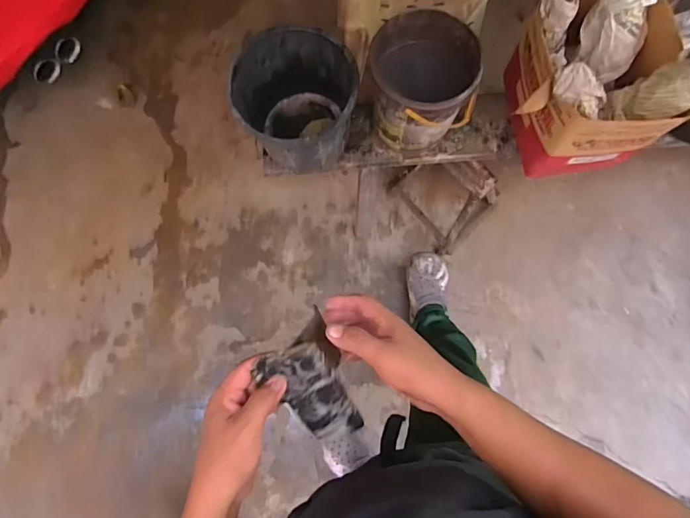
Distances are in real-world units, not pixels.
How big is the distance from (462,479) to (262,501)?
1099mm

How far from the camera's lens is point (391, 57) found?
97.3cm

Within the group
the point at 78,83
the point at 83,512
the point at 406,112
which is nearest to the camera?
the point at 406,112

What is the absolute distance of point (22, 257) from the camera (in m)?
1.539

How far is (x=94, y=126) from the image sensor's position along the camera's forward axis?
158.7 centimetres

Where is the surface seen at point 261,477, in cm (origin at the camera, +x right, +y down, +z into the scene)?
(-25.5, 66.7, 136.4)

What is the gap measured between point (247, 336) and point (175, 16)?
121.5 cm

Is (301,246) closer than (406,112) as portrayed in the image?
No

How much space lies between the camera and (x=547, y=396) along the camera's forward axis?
54.86 inches

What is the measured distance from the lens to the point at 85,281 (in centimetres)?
151.7

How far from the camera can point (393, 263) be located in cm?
144.1

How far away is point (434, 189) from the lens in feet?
5.050

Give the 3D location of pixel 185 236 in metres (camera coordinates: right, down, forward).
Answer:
(-0.549, -0.078, 1.536)

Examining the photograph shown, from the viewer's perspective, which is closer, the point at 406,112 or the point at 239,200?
the point at 406,112

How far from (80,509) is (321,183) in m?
1.276

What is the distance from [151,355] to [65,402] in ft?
0.998

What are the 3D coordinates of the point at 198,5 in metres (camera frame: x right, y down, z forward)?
(-0.543, -0.942, 1.664)

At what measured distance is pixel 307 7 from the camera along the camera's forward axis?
1588mm

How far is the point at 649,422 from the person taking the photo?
1383mm

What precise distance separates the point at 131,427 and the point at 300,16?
150.9cm

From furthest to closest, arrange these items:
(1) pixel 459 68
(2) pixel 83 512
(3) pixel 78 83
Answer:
(3) pixel 78 83 > (2) pixel 83 512 > (1) pixel 459 68

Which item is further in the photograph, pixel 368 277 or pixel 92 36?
pixel 92 36

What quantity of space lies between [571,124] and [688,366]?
3.377ft
